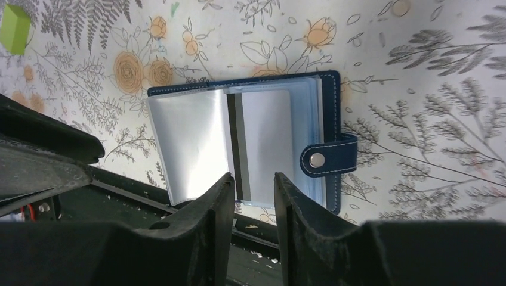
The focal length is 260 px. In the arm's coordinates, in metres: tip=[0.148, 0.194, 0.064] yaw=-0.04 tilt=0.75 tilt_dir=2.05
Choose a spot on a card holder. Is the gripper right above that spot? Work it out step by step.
Card holder: pixel (327, 158)
Spot straight below the gripper: (280, 157)
Offset right in the picture ≈ 0.036 m
Offset up in the picture ≈ 0.007 m
Picture right, in the arm's axes = (cos(yaw), sin(yaw)) = (cos(-0.04), sin(-0.04)) = (0.999, -0.040)
Picture up, in the arm's axes = (-sin(yaw), cos(yaw)) = (0.040, 0.999)
Move = offset right × picture right + offset up × picture up = 0.036 × (0.999, -0.040) + 0.007 × (0.040, 0.999) = (0.036, 0.006) m
New position = tip + move = (0.148, 0.194) + (0.036, 0.006) = (0.184, 0.200) m
Length of the move = √(0.036² + 0.006²) = 0.036 m
Lined up (within 0.02 m)? 0.036 ≥ 0.02, so no
